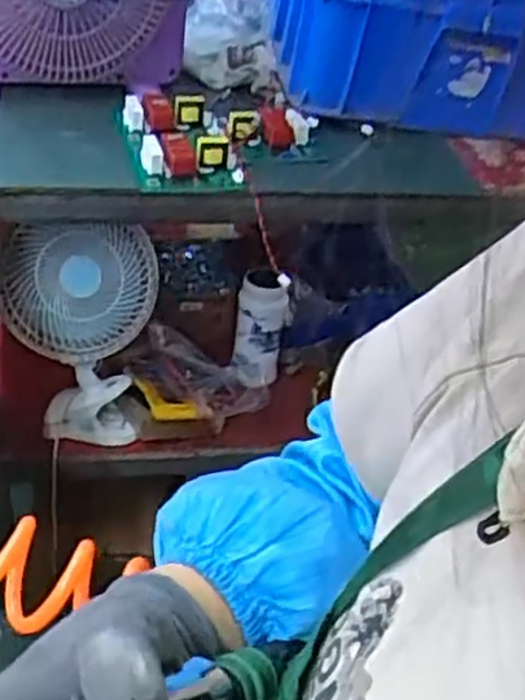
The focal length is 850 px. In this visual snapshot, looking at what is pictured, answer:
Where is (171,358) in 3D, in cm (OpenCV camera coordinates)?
(-13.0, 1.4, 121.7)

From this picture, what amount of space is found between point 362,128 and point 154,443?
0.496 metres

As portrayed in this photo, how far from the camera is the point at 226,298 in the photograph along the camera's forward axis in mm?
1432

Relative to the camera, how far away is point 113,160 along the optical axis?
98.4 centimetres

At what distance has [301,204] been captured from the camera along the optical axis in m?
1.004

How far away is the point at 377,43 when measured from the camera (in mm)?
1094

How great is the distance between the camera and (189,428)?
120.3 cm

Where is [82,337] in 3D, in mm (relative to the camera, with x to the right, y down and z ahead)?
(-235, -15, 1101)

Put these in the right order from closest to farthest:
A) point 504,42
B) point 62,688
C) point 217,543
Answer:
point 62,688
point 217,543
point 504,42

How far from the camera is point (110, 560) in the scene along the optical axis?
48.53 inches

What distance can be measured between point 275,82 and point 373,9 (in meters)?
0.148

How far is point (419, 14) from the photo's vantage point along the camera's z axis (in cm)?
108.0

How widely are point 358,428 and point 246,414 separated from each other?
0.875 metres

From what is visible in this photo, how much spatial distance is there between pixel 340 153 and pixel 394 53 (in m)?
0.135

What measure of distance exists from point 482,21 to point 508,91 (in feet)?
0.316

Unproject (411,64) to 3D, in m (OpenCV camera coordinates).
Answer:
(0.180, -0.345, 1.106)

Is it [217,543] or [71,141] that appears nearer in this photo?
[217,543]

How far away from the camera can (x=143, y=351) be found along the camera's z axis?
47.66 inches

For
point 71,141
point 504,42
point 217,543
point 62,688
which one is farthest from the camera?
point 504,42

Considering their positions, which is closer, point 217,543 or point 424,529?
point 424,529

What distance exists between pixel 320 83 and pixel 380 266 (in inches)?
18.20

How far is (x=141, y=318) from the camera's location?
44.27 inches

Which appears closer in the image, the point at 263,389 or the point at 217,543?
the point at 217,543
